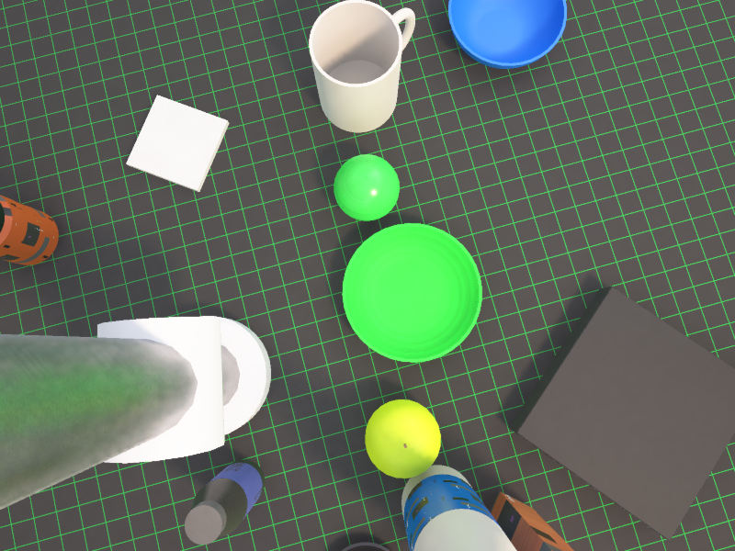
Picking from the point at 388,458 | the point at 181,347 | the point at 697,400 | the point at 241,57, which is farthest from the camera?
the point at 241,57

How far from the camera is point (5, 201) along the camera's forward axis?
511 mm

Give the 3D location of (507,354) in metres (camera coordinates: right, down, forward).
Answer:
(0.150, 0.085, 0.571)

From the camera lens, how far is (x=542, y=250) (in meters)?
0.586

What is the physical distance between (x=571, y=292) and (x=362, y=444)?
278 millimetres

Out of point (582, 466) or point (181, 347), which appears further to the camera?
point (582, 466)

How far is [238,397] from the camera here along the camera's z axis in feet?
1.748

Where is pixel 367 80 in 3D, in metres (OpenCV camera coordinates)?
(0.001, -0.223, 0.608)

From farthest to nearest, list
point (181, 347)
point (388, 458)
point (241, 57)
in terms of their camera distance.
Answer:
point (241, 57) > point (388, 458) > point (181, 347)

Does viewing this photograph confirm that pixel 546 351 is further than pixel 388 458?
Yes

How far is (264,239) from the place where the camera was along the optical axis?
589 mm

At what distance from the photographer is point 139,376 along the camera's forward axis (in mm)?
300

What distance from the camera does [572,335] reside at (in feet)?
1.838

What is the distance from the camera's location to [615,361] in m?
0.537

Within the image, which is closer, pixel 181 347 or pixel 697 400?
pixel 181 347

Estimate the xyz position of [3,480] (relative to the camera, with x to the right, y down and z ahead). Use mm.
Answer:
(-126, 71, 184)

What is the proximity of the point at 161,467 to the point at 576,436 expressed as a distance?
1.399 feet

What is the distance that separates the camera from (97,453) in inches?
10.25

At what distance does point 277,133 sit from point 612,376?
44.1cm

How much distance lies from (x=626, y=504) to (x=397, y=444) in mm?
236

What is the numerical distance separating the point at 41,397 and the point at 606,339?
0.498 m

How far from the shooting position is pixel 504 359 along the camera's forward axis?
571 mm

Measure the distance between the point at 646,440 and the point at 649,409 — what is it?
31 mm
